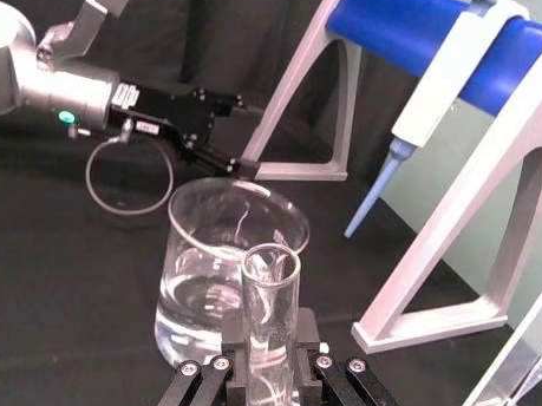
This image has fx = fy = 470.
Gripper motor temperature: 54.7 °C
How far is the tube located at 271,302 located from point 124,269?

Approx. 314 millimetres.

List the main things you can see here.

Glass tube, beaker, pipette, stand, robot arm, gripper

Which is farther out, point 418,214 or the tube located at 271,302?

Point 418,214.

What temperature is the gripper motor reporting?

54.7 °C

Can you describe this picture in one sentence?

A gripper holds a clear glass tube in front of a beaker of clear liquid, with another robot arm and a stand holding a pipette behind, on a dark surface.

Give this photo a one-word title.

Laboratory

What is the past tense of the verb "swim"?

Swam

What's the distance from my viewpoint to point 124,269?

Approx. 414 millimetres.

